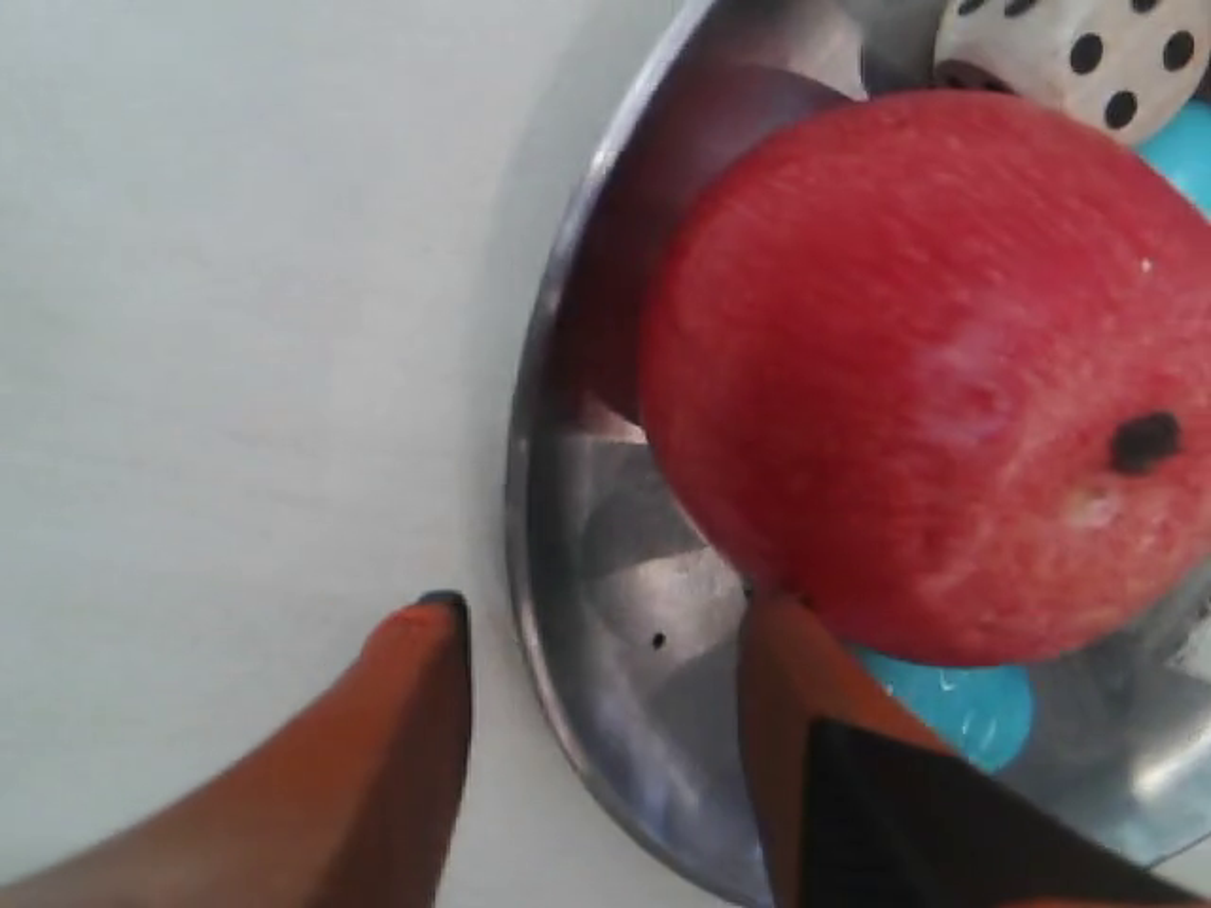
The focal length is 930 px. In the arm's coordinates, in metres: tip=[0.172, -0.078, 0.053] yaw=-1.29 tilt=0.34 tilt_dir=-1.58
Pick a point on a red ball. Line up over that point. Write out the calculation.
Red ball: pixel (928, 362)
Where the gripper would land: (528, 491)
Gap right in the image ≈ 0.035 m
Gap up in the image ≈ 0.040 m
Image right, in the arm's axes = (cos(yaw), sin(yaw)) = (cos(-1.29), sin(-1.29)) = (0.277, -0.961)
Image up, in the arm's axes = (-sin(yaw), cos(yaw)) = (0.961, 0.277)
Move = gap right × image right + gap up × image up = 0.035 × (0.277, -0.961) + 0.040 × (0.961, 0.277) = (0.048, -0.023) m
New position = tip + move = (0.172, -0.078) + (0.048, -0.023) = (0.220, -0.101) m
Distance to move = √(0.048² + (-0.023)²) = 0.053 m
Lined up already (within 0.02 m)? 0.053 ≥ 0.02, so no
